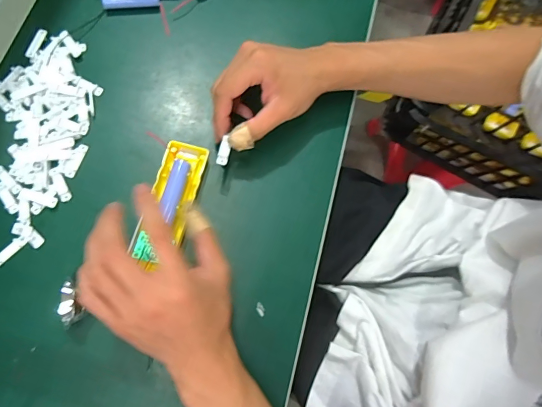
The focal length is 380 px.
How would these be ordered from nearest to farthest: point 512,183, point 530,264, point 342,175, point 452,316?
point 530,264
point 452,316
point 342,175
point 512,183

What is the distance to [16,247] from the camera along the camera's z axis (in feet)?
1.127

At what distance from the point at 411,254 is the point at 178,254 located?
0.309 meters

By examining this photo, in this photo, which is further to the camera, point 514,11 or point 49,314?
point 514,11

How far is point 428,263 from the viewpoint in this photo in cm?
46.1

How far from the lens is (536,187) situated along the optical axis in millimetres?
703

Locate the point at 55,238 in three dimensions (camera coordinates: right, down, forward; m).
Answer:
(-0.212, 0.035, 0.352)

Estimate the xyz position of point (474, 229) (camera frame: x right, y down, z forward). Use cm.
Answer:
(22.2, 2.7, 46.1)

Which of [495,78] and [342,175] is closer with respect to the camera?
[495,78]

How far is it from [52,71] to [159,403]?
14.00 inches

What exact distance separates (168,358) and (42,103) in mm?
296

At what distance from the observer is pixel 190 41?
0.437 meters

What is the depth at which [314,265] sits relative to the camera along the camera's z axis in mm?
387

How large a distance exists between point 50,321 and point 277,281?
21.6 centimetres

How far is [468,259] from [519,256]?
1.76 inches

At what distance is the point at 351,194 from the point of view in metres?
0.463

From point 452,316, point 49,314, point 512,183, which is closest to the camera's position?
point 49,314

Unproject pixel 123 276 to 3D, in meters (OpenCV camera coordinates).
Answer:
(-0.100, 0.049, 0.249)

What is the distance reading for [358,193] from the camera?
473 millimetres

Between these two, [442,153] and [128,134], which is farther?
[442,153]

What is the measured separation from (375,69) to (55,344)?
0.397 metres

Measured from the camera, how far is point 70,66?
1.296 feet

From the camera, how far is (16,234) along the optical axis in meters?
0.346
